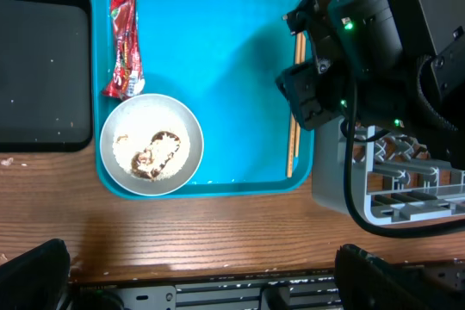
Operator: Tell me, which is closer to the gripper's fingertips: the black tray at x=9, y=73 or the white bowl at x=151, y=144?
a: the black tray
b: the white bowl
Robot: b
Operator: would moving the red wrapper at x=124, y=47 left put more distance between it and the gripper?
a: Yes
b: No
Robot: a
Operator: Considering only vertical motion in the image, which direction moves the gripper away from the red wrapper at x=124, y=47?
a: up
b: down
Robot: b
